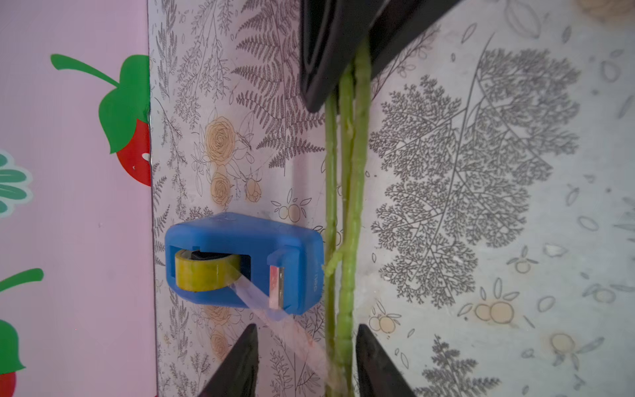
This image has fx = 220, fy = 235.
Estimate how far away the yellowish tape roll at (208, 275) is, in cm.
13.1
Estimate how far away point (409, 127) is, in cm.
12.3
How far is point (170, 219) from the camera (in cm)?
23.9
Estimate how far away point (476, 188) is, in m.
0.111
